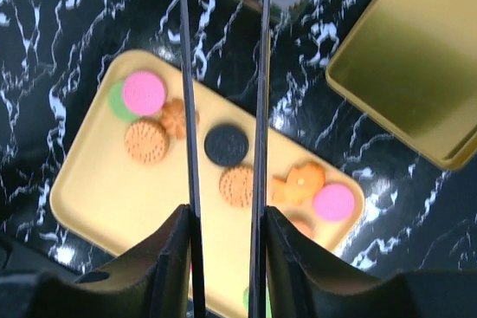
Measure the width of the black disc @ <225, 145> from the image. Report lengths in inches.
1.8
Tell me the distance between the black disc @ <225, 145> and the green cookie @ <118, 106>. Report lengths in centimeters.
11.9
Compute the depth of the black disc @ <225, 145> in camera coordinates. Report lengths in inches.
13.9
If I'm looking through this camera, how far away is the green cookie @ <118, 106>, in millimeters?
352
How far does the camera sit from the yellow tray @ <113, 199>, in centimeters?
39.0
